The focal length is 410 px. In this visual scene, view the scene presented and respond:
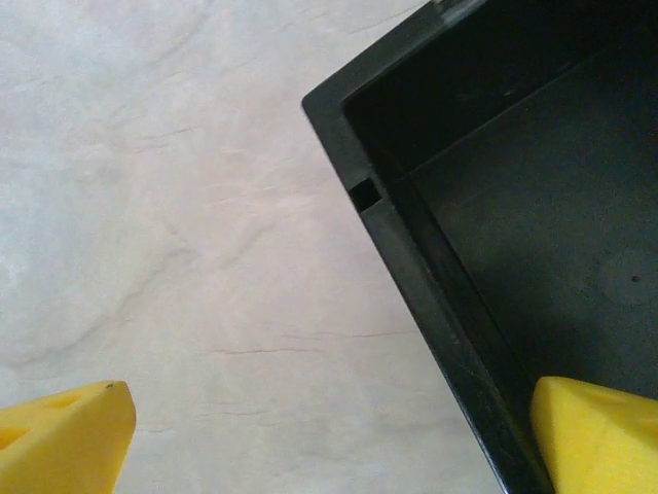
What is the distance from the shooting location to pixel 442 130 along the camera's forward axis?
148 millimetres

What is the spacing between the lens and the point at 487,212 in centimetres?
16.0

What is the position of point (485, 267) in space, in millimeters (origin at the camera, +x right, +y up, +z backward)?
(64, -7, -159)

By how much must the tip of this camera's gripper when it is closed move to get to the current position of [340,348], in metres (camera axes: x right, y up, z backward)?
(0.006, -0.011, -0.094)

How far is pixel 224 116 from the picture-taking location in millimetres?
223

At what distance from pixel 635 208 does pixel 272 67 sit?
174 millimetres

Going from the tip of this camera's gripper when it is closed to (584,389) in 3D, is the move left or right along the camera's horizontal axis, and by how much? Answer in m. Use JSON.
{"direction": "right", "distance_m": 0.051}

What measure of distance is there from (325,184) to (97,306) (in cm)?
17.1

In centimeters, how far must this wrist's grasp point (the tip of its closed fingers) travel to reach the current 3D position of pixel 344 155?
6.2

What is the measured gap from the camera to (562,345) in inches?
5.82

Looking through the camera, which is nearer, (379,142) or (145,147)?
(379,142)

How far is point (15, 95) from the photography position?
30.6cm

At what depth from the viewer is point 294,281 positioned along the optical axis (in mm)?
199

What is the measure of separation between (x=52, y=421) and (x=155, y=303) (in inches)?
6.76

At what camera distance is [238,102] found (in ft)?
0.719

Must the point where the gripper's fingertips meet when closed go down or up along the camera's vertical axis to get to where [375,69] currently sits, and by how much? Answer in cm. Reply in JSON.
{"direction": "up", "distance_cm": 8.0}

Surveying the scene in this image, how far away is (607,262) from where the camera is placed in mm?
146

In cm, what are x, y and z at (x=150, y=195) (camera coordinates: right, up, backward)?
(-10.4, 3.2, -24.2)

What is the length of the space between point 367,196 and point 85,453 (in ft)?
0.269

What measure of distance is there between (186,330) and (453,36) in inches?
7.57

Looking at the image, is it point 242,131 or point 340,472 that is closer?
point 340,472

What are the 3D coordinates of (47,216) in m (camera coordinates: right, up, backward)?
(-0.195, 0.022, -0.282)

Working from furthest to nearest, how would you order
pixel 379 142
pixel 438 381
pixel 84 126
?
1. pixel 84 126
2. pixel 438 381
3. pixel 379 142

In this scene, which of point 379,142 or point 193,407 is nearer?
point 379,142

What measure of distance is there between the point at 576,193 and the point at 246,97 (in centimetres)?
16.4

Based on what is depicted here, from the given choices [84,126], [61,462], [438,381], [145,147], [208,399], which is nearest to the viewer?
[61,462]

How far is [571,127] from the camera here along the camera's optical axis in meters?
0.151
